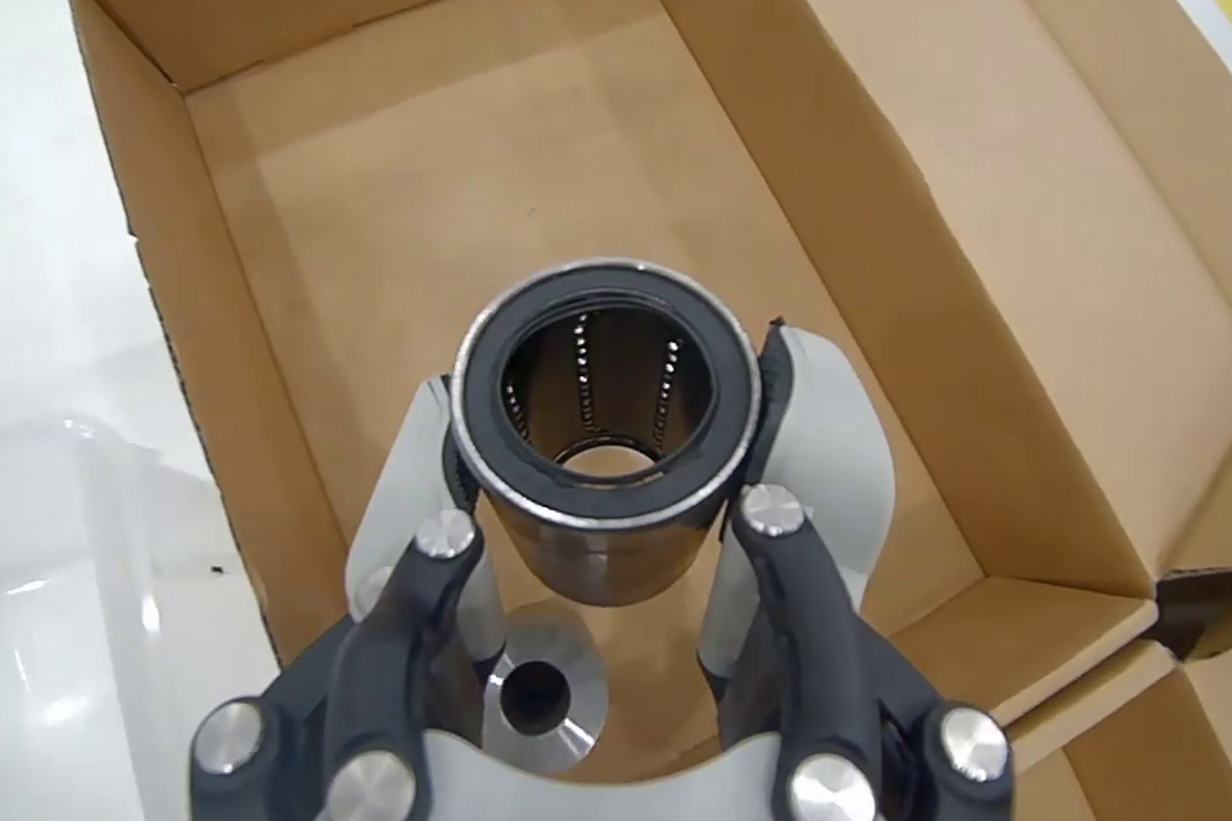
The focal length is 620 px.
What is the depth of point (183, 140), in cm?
22.4
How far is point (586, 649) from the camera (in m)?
0.16
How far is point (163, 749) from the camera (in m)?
0.11
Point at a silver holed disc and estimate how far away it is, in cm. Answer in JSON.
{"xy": [546, 700], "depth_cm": 15.9}
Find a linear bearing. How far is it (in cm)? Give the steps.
Position in the image: (598, 546)
Edge pixels: (490, 499), (749, 342)
Apparent span = √((749 − 490)² + (499 − 342)²) = 303 px
True span ≈ 5.2 cm
Depth = focal length × true span ÷ apparent span = 620 × 5.2 ÷ 303 = 10.6 cm
